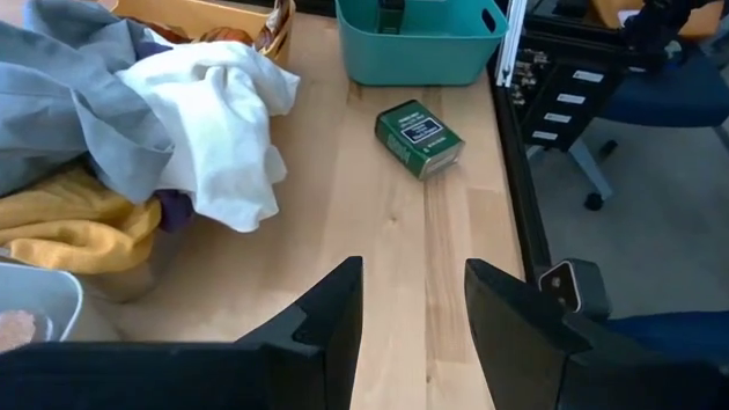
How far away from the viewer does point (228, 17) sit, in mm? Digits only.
460

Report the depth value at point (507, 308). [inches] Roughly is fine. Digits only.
3

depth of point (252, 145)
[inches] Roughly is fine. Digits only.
10

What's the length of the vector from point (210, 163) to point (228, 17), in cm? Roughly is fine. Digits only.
31

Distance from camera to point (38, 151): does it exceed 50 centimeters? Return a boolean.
False

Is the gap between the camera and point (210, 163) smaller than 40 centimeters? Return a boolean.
True

